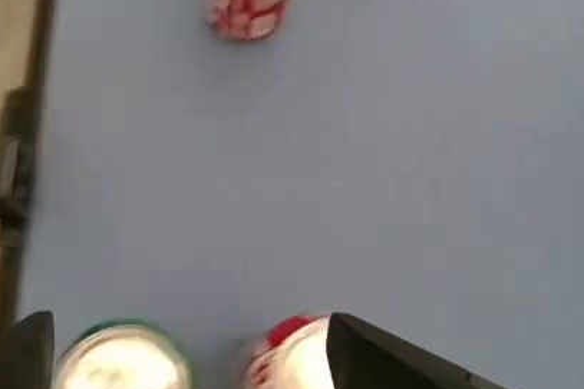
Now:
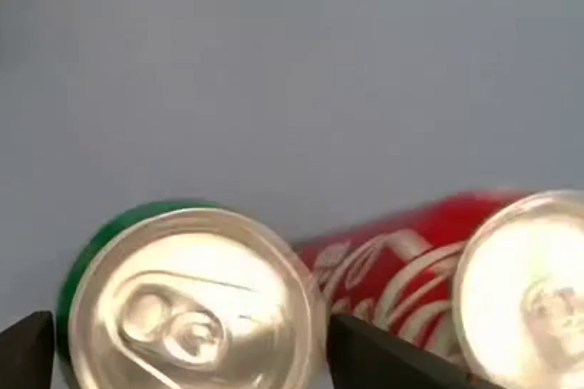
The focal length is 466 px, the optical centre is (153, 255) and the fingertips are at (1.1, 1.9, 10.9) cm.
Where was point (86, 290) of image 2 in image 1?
[64, 371]
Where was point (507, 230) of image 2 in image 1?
[310, 339]
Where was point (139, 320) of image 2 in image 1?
[93, 386]
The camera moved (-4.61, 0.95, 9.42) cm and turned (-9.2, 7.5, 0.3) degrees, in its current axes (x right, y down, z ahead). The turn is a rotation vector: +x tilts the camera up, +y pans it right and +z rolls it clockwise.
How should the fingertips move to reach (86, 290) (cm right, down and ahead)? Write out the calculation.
Match in image 1: (64, 371)
Lens distortion: small
With the camera's turn undone = (64, 371) rotated by (9.2, -7.5, -0.3) degrees = (2, 297)
Shift in x = 2 - 86 = -84 px
Pixels from centre = 2 - 153 = -151 px
Depth = (focal length * move right - pixels from centre * move ahead) / shift = (466 * (-4.61) - (-151) * 9.42) / (-84) = (-2148.26 - (-1422.42)) / (-84) = -725.84 / (-84) = 8.6 cm
Right of the camera = (x - centre x) * depth / focal length = (86 - 153) * 8.6 / 466 = -1.2 cm
Down from the camera = (y - centre y) * depth / focal length = (290 - 255) * 8.6 / 466 = 0.6 cm
Offset = (right, down, depth) - fingertips = (-1.2, 0.6, 8.6) - (1.1, 1.9, 10.9) = (-2.3, -1.3, -2.3) cm
Between the fingers? no
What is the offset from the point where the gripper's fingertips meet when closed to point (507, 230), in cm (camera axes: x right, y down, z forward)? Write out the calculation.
Match in image 1: (310, 339)
Lens distortion: small
With the camera's turn undone = (310, 339) rotated by (9.2, -7.5, -0.3) degrees = (243, 261)
Shift in x = 243 - 507 = -264 px
Pixels from centre = 243 - 153 = 90 px
Depth = (focal length * move right - pixels from centre * move ahead) / shift = (466 * (-4.61) - 90 * 9.42) / (-264) = (-2148.26 - 847.8) / (-264) = -2996.06 / (-264) = 11.3 cm
Right of the camera = (x - centre x) * depth / focal length = (507 - 153) * 11.3 / 466 = 8.6 cm
Down from the camera = (y - centre y) * depth / focal length = (230 - 255) * 11.3 / 466 = -0.6 cm
Offset = (right, down, depth) - fingertips = (8.6, -0.6, 11.3) - (1.1, 1.9, 10.9) = (7.5, -2.5, 0.4) cm
Between the fingers? no
